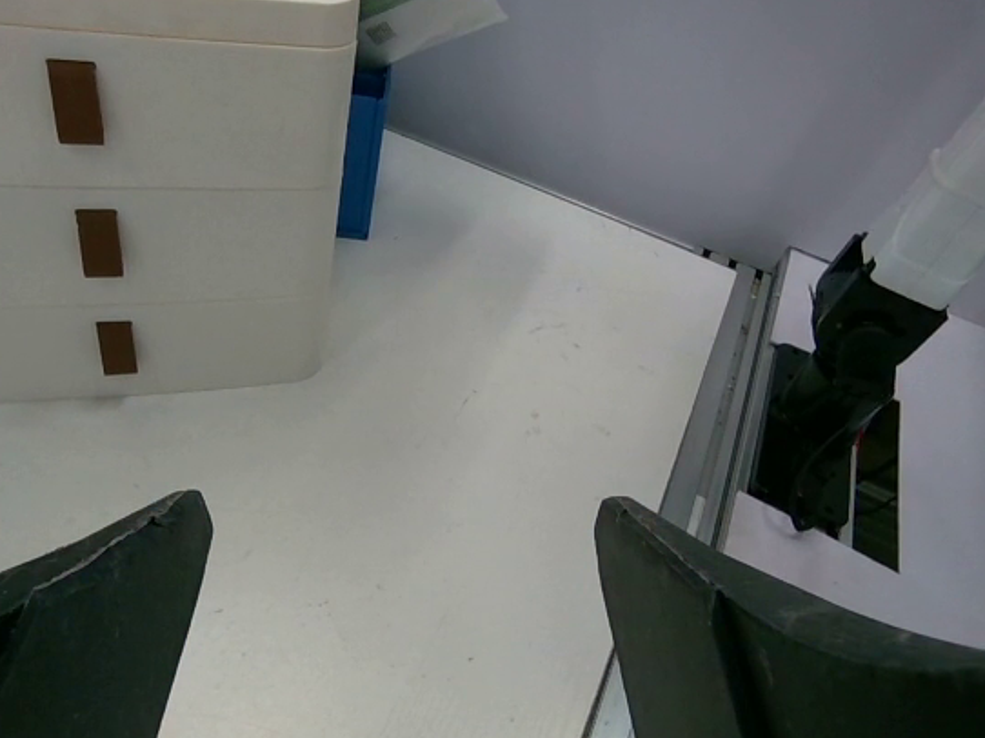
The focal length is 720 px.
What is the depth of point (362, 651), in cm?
38.5
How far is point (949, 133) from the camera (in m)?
0.65
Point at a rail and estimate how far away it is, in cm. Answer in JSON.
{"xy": [711, 442], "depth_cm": 55.3}
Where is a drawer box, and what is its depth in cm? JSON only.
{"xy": [93, 206], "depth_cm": 37.1}
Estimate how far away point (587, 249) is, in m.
0.71
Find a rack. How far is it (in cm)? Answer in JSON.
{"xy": [364, 151], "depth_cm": 59.1}
